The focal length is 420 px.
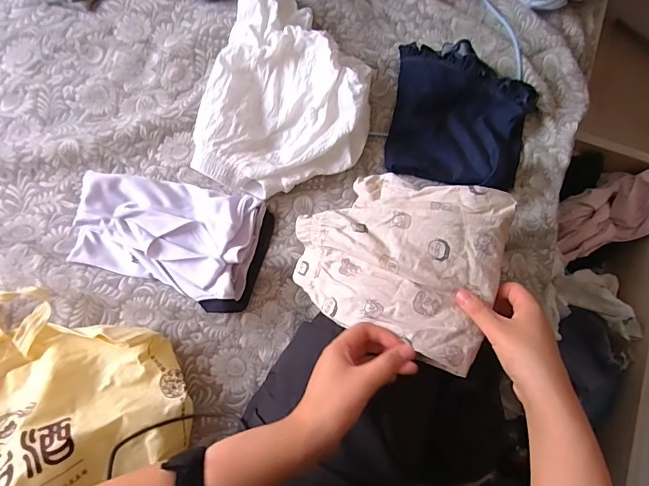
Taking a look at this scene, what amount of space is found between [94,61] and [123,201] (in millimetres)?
240

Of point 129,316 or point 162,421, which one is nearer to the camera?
point 162,421

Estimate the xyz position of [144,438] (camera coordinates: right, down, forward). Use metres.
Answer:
(-0.208, 0.227, 0.504)

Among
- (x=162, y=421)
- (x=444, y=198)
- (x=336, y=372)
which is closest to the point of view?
(x=336, y=372)

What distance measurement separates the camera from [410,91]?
620mm

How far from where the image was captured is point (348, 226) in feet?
1.553

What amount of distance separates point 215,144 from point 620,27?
1.393 metres

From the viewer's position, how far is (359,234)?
46.3 centimetres

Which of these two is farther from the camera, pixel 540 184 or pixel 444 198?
pixel 540 184

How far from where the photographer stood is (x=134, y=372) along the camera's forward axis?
21.04 inches

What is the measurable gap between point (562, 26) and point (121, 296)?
0.784 m

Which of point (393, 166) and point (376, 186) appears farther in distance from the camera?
point (393, 166)

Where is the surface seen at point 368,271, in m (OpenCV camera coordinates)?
(0.047, 0.031, 0.452)

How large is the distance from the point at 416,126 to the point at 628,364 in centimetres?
64.8

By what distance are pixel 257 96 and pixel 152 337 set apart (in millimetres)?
358

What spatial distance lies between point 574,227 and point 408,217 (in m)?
0.605

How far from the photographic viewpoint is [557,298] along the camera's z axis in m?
0.792

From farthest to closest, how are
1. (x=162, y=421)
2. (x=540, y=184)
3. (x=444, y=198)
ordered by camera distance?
(x=540, y=184) > (x=162, y=421) > (x=444, y=198)

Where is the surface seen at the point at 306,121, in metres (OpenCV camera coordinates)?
(-0.025, -0.173, 0.602)

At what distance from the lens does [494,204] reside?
1.433 ft

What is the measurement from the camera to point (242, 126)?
1.917 ft

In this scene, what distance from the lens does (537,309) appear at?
390 mm

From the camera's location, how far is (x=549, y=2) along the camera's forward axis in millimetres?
622
